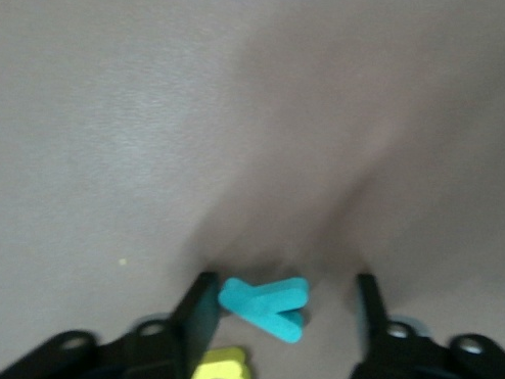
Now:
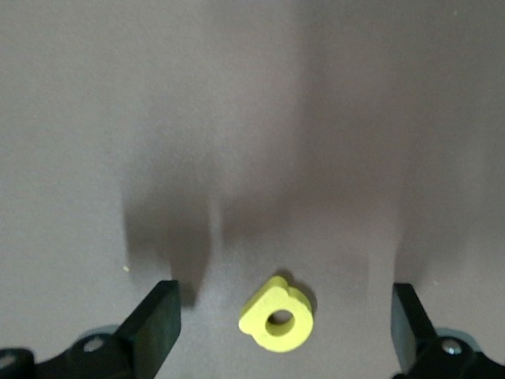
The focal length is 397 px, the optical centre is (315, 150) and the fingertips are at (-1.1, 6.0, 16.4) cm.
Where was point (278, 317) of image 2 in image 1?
out of view
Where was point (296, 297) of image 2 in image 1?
[242, 375]
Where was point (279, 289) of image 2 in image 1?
[233, 364]
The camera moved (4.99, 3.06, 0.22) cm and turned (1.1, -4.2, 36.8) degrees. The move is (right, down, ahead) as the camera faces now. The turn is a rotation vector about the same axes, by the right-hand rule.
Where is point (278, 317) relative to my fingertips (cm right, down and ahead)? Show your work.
Same point in image 1: out of view, so can't triangulate
Depth by eye ~ 15.7 cm
Right of the camera = (x - centre x) * depth / focal length = (278 - 315) * 15.7 / 397 = -1.5 cm
Down from the camera = (y - centre y) * depth / focal length = (317 - 150) * 15.7 / 397 = 6.6 cm
From the fingertips = (right, down, depth) - fingertips = (-1.5, 6.6, 15.7) - (-1.1, 6.0, 16.4) = (-0.4, 0.6, -0.7) cm
Between the fingers? yes
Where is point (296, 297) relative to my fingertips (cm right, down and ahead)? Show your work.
Same point in image 1: (242, 375)
Lens distortion: small
Corrected for the turn = (242, 375) rotated by (-1.1, 4.2, -36.8) degrees = (422, 375)
Parallax in x = 422 - 296 = 126 px
Pixels from centre = 422 - 315 = 107 px
Depth = (focal length * move right - pixels from centre * move ahead) / parallax = (397 * 4.99 - 107 * 0.22) / 126 = (1981.03 - 23.54) / 126 = 1957.49 / 126 = 15.5 cm
Right of the camera = (x - centre x) * depth / focal length = (296 - 315) * 15.5 / 397 = -0.7 cm
Down from the camera = (y - centre y) * depth / focal length = (297 - 150) * 15.5 / 397 = 5.7 cm
From the fingertips = (right, down, depth) - fingertips = (-0.7, 5.7, 15.5) - (-1.1, 6.0, 16.4) = (0.4, -0.3, -0.9) cm
Between the fingers? yes
